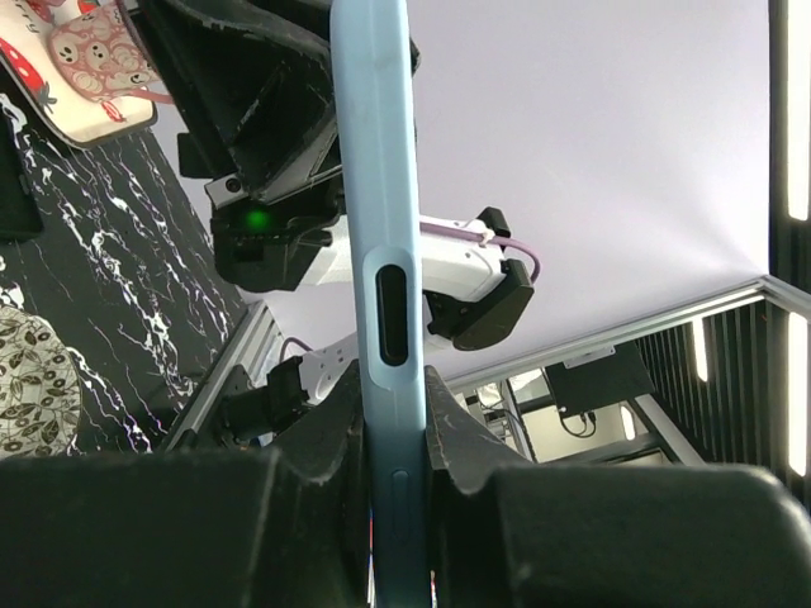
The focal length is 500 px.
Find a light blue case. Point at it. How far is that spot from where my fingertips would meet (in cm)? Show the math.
Where the fingertips would meet: pixel (401, 373), depth: about 14.9 cm
Light blue case: pixel (370, 28), depth: about 7.4 cm
Forward = object depth - fingertip depth = 7.4 - 14.9 = -7.5 cm
Right of the fingertips: about -0.4 cm
Down from the fingertips: about -6.2 cm
Distance = sqrt(forward^2 + right^2 + down^2) = sqrt((-7.5)^2 + (-0.4)^2 + (-6.2)^2) = 9.7 cm
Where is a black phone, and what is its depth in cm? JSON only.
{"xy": [20, 221], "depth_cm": 43.6}
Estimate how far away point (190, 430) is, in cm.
56.9
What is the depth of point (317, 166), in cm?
18.1
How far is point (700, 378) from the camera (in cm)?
406.5
